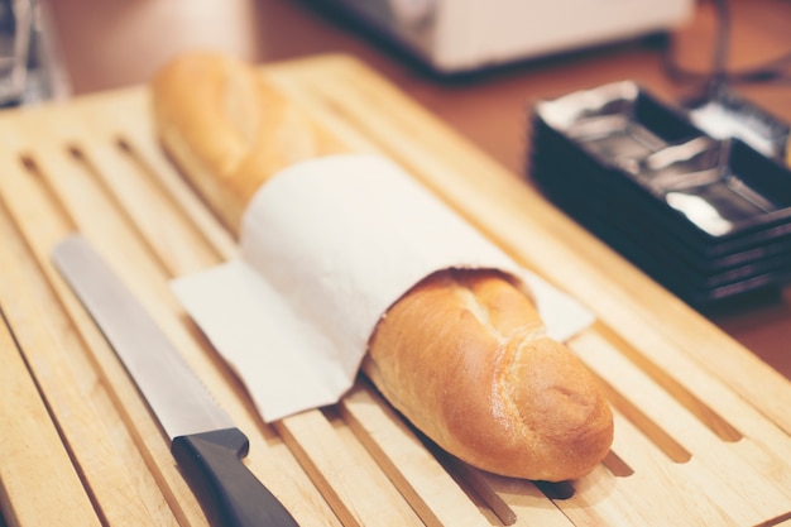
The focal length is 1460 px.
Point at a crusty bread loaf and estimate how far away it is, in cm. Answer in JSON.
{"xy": [436, 326], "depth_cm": 79.3}
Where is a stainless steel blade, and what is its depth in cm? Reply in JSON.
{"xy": [140, 344], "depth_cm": 84.1}
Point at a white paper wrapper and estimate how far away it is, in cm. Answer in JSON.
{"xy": [335, 277], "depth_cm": 84.1}
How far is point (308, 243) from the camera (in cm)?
86.2
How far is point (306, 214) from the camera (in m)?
0.88
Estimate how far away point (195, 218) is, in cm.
97.3
